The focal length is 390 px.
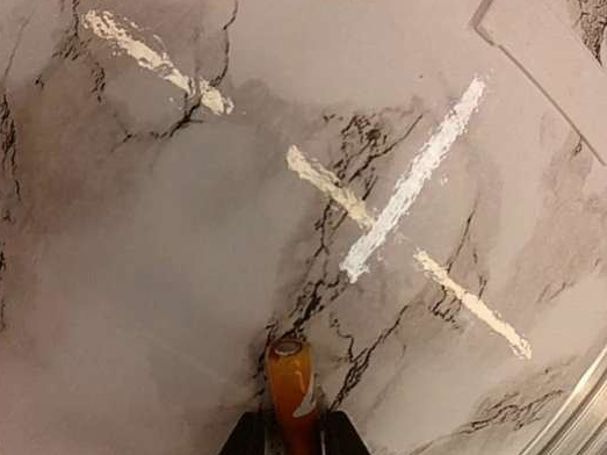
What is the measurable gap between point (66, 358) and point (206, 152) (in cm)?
6.4

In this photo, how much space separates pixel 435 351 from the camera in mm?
97

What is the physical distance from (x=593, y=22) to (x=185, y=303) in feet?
0.465

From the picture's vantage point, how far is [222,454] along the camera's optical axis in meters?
0.070

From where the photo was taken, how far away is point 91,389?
0.087 m

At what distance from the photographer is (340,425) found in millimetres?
82

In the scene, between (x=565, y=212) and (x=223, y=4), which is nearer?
(x=223, y=4)

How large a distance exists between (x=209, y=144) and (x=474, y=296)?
0.076 m

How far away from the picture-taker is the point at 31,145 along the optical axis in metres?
0.074

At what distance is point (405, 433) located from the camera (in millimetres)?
102

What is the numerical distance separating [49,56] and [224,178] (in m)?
0.051

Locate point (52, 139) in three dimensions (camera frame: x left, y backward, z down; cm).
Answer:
(5.6, -7.4, -2.0)

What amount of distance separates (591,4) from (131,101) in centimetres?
13.4

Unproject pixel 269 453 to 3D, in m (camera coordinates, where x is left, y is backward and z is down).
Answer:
(0.009, -0.097, 0.063)

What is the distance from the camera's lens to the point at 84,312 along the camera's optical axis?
0.271 feet

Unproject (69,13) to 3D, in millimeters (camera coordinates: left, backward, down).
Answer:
(53, -69, -49)

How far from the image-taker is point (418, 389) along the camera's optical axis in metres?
0.099

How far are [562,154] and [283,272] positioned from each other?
0.083m

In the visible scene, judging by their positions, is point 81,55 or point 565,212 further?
point 565,212

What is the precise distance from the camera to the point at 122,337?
0.085 m
